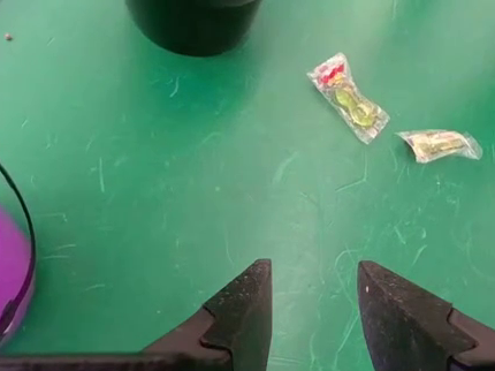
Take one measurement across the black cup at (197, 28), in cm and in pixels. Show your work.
Actual size ≈ 8.7 cm
Edge pixels: (139, 28), (248, 28)
Size in pixels = 248 − 139 = 109 px
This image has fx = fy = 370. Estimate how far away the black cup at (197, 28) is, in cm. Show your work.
Depth = focal length × actual size / size in pixels = 370 × 8.7 / 109 = 29.5 cm
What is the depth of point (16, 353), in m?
0.239
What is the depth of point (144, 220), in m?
0.276
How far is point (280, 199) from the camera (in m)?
0.304
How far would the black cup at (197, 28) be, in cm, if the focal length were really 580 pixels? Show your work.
Depth = focal length × actual size / size in pixels = 580 × 8.7 / 109 = 46.3 cm
